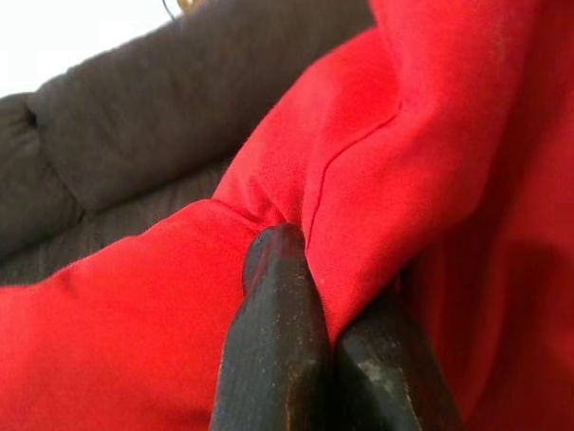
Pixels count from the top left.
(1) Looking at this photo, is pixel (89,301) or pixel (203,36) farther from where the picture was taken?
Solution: Pixel (203,36)
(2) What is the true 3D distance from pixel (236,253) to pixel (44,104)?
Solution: About 58.6 centimetres
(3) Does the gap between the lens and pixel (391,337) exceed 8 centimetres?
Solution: Nope
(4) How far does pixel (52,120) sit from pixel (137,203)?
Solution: About 16.5 centimetres
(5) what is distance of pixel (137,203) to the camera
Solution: About 60.2 centimetres
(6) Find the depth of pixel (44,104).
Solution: About 55.5 centimetres
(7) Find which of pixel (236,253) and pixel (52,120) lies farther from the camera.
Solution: Pixel (52,120)
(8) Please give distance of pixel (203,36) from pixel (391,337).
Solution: About 52.9 centimetres
